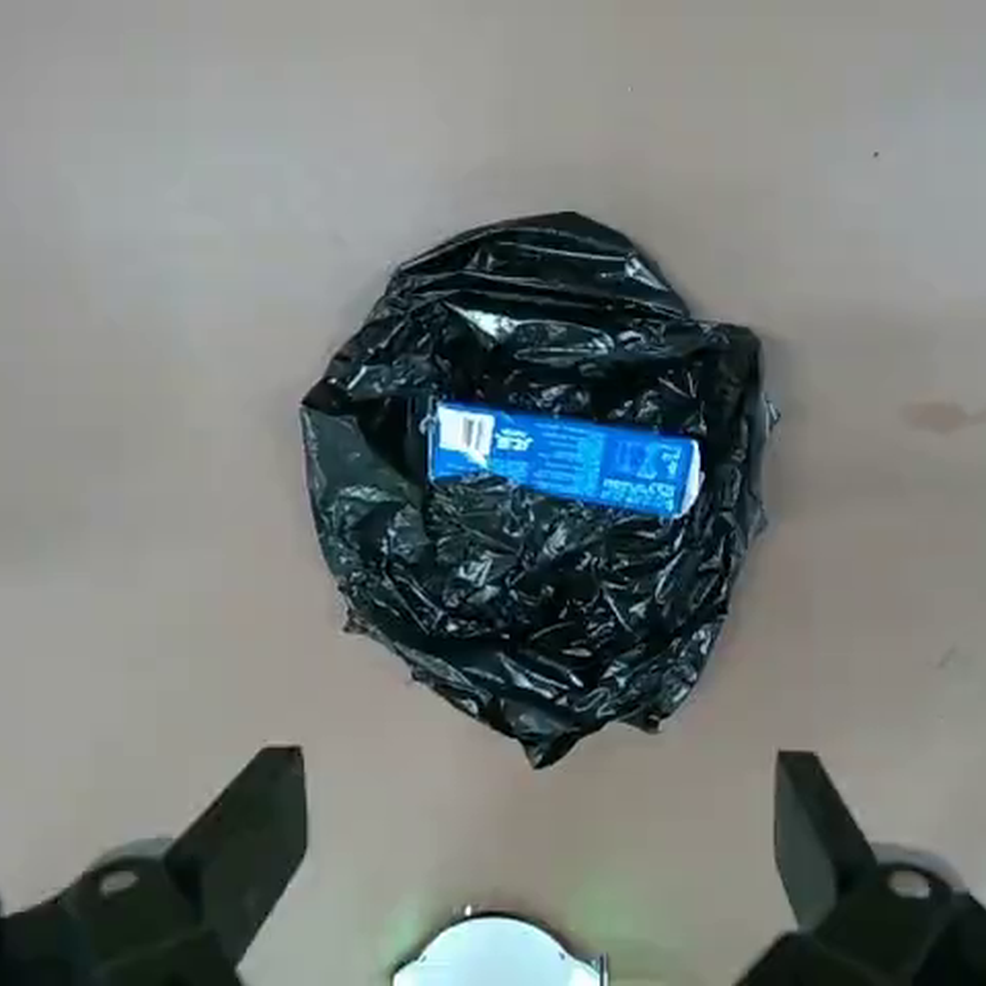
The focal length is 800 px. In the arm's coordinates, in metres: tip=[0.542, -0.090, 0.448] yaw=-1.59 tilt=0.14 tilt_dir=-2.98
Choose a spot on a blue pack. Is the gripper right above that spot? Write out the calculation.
Blue pack: at (565, 457)
Spot straight below the gripper: (568, 425)
Error right in the picture ≈ -0.003 m
Error up in the picture ≈ -0.021 m
Picture right, in the arm's axes = (cos(yaw), sin(yaw)) = (cos(-1.59), sin(-1.59)) = (-0.019, -1.000)
Picture up, in the arm's axes = (-sin(yaw), cos(yaw)) = (1.000, -0.019)
Move = error right × picture right + error up × picture up = -0.003 × (-0.019, -1.000) + (-0.021) × (1.000, -0.019) = (-0.021, 0.003) m
Target = tip + move = (0.542, -0.090) + (-0.021, 0.003) = (0.521, -0.087) m
Distance to move = √((-0.021)² + 0.003²) = 0.021 m
Lined up (within 0.02 m)? 0.021 ≥ 0.02, so no
